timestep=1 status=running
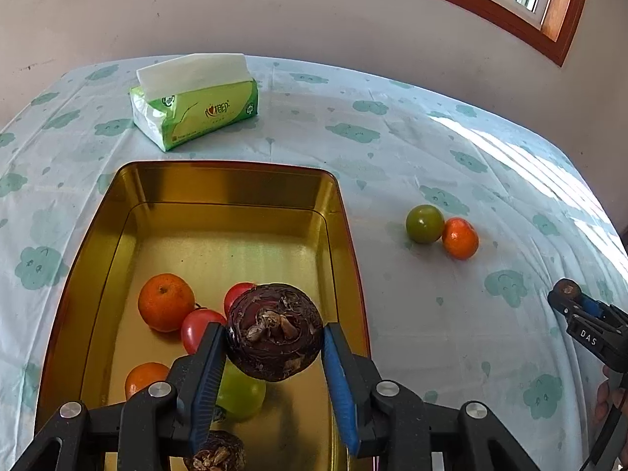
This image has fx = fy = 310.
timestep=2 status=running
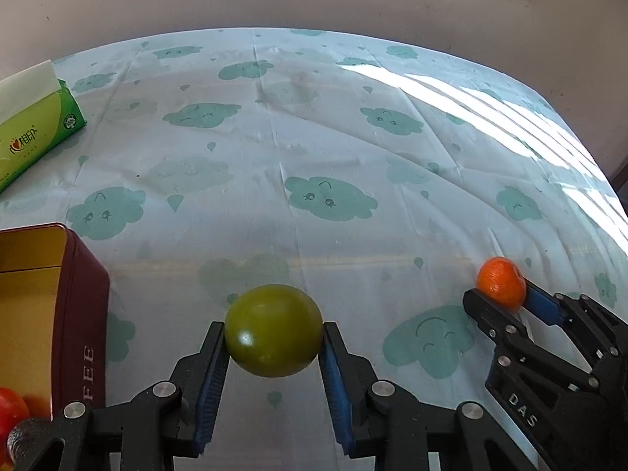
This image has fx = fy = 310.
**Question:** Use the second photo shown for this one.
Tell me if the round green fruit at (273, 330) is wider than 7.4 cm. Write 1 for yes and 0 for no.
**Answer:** 0

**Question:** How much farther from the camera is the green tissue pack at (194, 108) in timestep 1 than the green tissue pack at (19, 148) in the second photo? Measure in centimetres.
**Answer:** 9.7

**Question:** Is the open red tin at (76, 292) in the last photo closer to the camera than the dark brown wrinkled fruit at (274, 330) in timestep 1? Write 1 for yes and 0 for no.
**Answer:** 0

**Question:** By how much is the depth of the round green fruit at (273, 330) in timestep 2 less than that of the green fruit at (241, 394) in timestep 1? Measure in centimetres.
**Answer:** 5.4

